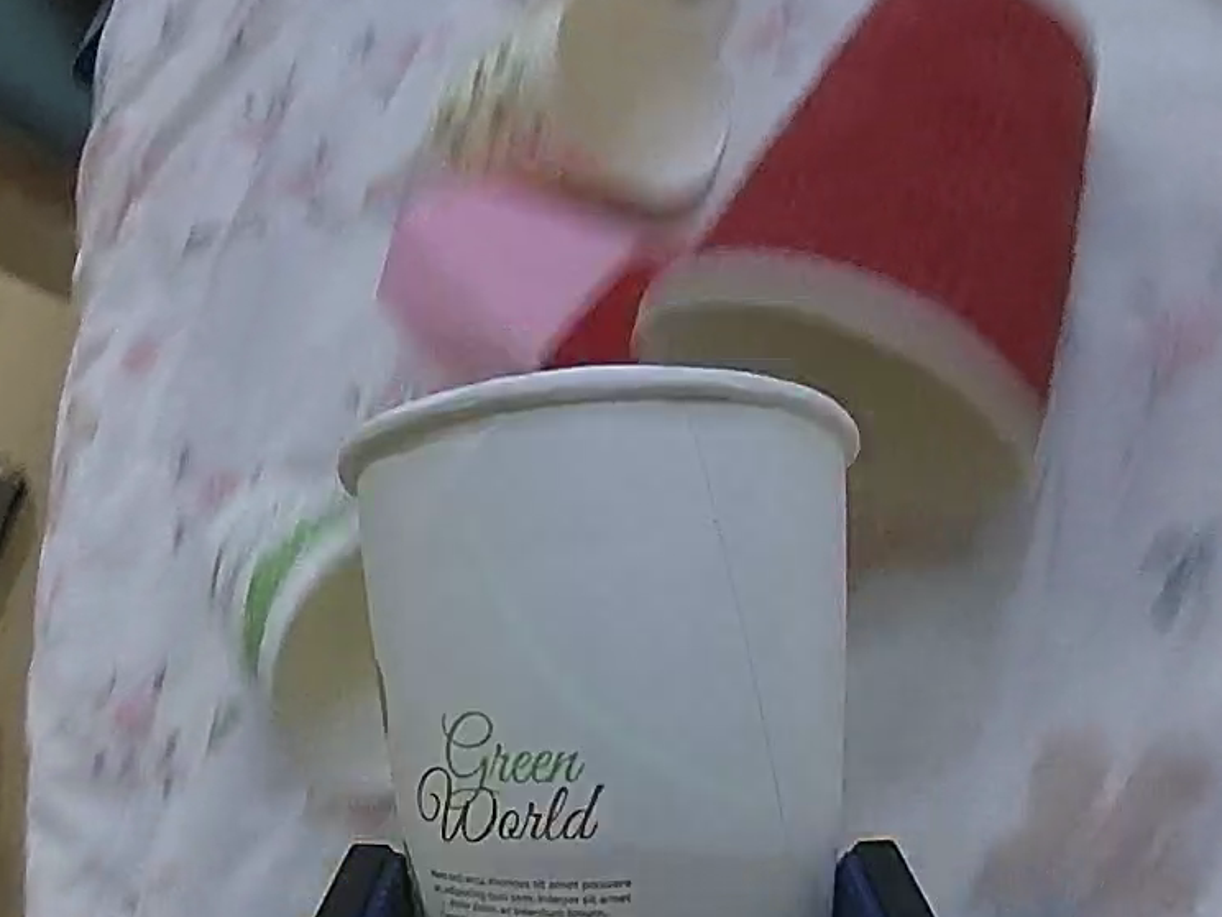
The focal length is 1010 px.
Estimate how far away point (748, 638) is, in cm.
10.4
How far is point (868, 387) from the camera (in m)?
0.179
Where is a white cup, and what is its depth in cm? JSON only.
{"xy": [606, 733], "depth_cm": 10.0}
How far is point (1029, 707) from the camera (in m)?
0.204
